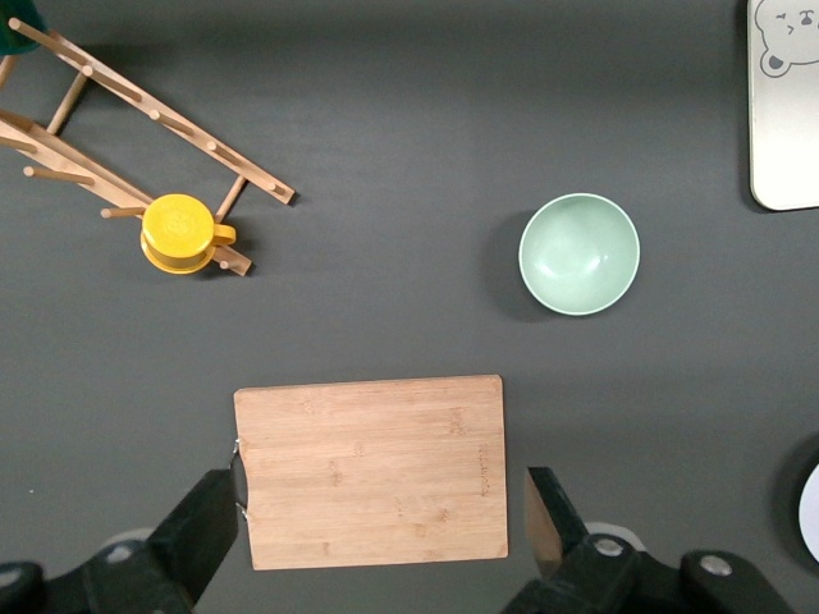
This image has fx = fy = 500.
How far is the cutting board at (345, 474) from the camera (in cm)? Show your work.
True span ≈ 32.4 cm
Edges: (248, 480), (504, 466)
Span in the image = √((504 − 248)² + (480 − 466)²) = 256 px
Depth = focal length × true span / span in the image = 500 × 32.4 / 256 = 63.3 cm
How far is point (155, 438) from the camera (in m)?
0.632
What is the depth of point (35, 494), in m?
0.641
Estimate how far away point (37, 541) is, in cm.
64.8
